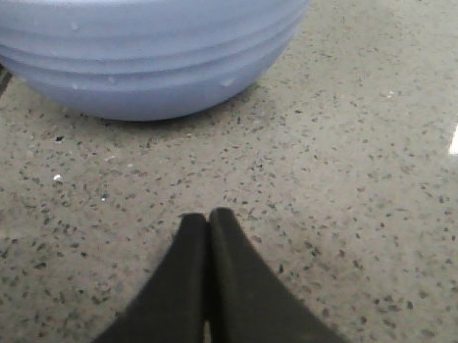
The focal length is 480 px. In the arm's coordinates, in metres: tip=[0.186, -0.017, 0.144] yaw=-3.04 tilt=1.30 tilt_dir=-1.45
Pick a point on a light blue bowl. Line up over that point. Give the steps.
Light blue bowl: at (138, 9)
Where the gripper would land: (219, 319)
Gap right in the picture ≈ -0.016 m
Gap up in the picture ≈ 0.048 m
Picture right, in the arm's axes = (cos(yaw), sin(yaw)) = (cos(-3.04), sin(-3.04)) = (-0.995, -0.101)
Picture up, in the arm's axes = (-sin(yaw), cos(yaw)) = (0.101, -0.995)
Move = gap right × picture right + gap up × picture up = -0.016 × (-0.995, -0.101) + 0.048 × (0.101, -0.995) = (0.021, -0.046) m
New position = tip + move = (0.186, -0.017) + (0.021, -0.046) = (0.207, -0.063) m
Length of the move = √(0.021² + (-0.046)²) = 0.051 m
Lined up already (within 0.02 m)? 0.051 ≥ 0.02, so no
